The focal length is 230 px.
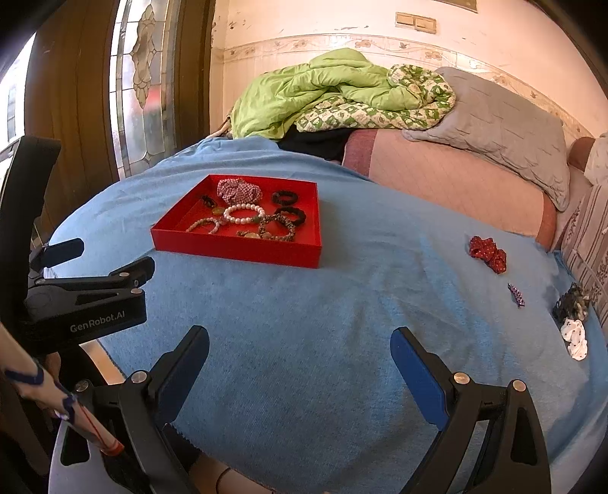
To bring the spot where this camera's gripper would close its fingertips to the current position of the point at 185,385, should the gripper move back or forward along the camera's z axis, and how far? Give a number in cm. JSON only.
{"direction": "back", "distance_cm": 5.3}

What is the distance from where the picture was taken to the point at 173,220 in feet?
1.09

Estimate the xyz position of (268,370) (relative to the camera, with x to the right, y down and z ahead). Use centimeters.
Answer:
(-2.6, 9.2, 18.3)

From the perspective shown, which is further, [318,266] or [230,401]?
[318,266]

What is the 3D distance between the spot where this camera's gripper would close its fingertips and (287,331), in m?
0.09

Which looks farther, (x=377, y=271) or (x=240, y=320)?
(x=377, y=271)

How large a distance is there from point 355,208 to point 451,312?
29.0 centimetres

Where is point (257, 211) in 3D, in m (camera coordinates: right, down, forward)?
(-0.074, -0.090, 0.399)

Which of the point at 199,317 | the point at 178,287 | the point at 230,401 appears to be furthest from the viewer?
the point at 178,287

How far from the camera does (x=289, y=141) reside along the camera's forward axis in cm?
75.6

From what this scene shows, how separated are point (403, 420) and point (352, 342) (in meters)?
0.09

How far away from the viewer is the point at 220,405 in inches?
6.02

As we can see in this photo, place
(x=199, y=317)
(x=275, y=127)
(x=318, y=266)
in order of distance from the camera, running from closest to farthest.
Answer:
(x=199, y=317), (x=318, y=266), (x=275, y=127)

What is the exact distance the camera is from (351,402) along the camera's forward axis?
0.16m

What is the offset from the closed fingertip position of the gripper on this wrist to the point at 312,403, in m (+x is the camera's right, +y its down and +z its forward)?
(0.009, 0.076, 0.032)

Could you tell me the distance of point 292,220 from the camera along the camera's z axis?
39.3 centimetres

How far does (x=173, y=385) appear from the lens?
67mm

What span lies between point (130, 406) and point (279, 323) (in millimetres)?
179

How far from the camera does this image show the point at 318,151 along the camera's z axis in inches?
29.39

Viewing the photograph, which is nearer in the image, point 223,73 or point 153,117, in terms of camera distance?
point 153,117

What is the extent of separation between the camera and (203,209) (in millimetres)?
393

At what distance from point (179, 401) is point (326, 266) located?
10.00 inches

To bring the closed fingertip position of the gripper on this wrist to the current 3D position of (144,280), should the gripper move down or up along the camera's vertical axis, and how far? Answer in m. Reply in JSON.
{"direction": "up", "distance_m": 0.024}

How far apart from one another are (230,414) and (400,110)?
0.81 m

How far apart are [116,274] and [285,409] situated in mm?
158

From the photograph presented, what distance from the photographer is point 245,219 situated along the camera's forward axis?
0.36m

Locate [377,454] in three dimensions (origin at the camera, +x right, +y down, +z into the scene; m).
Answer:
(0.058, 0.145, 0.124)
